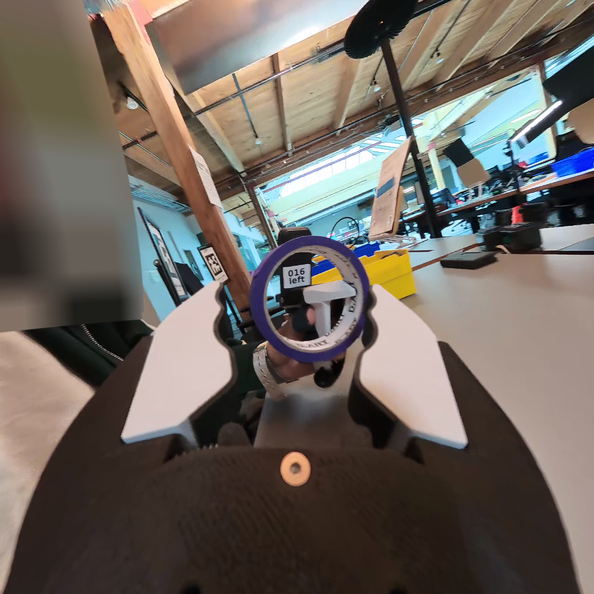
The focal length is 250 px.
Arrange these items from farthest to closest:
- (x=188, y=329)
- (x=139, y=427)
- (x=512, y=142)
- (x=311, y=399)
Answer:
1. (x=512, y=142)
2. (x=311, y=399)
3. (x=188, y=329)
4. (x=139, y=427)

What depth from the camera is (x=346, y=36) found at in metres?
1.374

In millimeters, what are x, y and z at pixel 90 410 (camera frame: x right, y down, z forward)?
(-53, 29, 64)

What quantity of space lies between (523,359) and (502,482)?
0.275m

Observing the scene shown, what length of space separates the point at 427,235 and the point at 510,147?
2.517m

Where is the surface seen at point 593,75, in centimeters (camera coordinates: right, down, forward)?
(145.6, -108.8, 122.5)

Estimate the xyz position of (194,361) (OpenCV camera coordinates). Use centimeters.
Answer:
(-3.2, 2.0, 7.9)

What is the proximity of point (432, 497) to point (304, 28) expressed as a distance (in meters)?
2.807

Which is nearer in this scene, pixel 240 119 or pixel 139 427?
pixel 139 427

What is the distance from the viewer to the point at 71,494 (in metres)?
0.049

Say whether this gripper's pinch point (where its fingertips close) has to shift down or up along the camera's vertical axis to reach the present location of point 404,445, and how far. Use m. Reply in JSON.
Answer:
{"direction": "down", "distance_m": 0.045}

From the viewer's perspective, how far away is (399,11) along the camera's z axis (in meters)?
1.330

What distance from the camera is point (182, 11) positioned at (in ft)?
6.098

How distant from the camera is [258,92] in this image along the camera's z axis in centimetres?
378.6

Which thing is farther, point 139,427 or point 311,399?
point 311,399

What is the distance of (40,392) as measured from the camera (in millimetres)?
230

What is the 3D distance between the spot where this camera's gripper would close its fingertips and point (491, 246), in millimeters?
713

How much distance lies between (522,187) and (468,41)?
16.206 feet

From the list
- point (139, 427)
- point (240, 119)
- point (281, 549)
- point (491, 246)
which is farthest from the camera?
point (240, 119)

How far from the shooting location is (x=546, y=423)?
18.5 centimetres

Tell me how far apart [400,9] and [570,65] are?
910 millimetres

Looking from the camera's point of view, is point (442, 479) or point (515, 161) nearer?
point (442, 479)

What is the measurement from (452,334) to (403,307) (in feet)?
0.984

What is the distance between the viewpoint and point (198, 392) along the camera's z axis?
0.069 m

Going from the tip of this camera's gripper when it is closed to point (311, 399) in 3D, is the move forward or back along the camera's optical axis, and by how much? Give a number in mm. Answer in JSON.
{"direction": "forward", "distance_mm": 186}

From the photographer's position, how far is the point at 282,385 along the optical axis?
1.290ft

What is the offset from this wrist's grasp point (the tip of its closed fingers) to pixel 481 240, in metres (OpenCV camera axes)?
(0.489, -0.143, 0.513)
